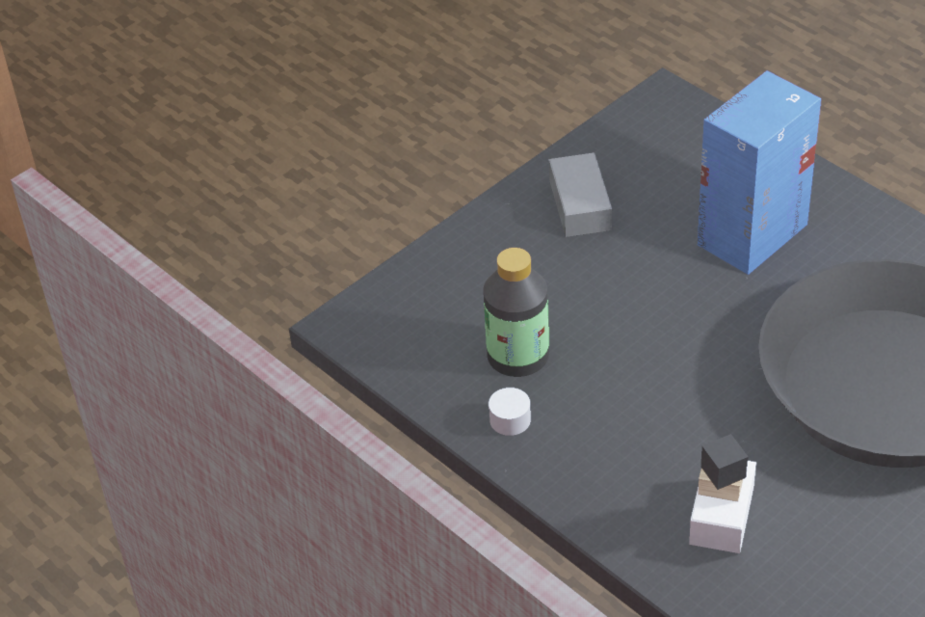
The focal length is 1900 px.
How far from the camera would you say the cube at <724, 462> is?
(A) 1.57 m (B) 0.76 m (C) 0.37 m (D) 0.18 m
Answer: (A) 1.57 m
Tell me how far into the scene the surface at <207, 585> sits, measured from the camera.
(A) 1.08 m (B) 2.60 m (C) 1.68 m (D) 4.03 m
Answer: (C) 1.68 m
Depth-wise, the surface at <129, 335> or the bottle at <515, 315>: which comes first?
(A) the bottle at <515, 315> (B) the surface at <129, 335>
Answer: (B) the surface at <129, 335>
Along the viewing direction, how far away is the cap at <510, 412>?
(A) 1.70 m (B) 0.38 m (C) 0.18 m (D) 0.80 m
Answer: (A) 1.70 m
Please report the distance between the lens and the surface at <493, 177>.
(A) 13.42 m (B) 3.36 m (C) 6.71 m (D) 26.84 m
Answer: (B) 3.36 m
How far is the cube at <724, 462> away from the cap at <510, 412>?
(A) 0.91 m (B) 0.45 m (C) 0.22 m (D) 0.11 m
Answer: (C) 0.22 m
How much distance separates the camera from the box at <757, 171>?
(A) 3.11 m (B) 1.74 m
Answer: (B) 1.74 m
